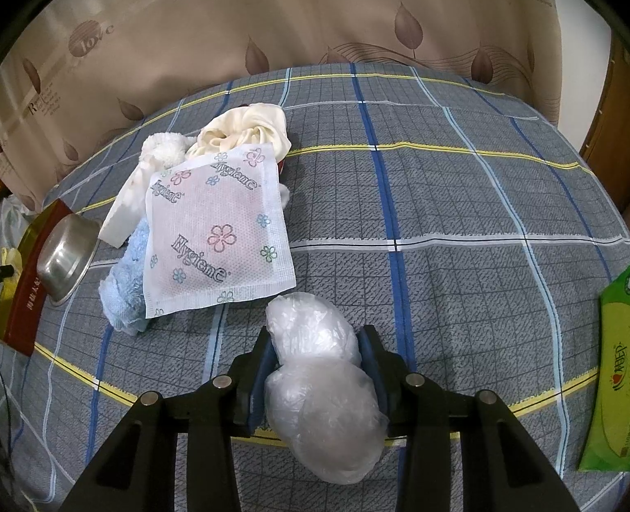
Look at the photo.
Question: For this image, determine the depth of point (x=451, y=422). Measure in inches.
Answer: 2.3 in, roughly.

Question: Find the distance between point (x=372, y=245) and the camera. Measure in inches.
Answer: About 5.9 in.

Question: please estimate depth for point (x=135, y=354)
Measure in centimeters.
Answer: Its depth is about 13.0 cm.

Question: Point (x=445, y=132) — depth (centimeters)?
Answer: Approximately 21.7 cm.

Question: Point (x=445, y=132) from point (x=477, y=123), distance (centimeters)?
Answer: 6.6 cm

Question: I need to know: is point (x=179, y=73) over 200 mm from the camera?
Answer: Yes.

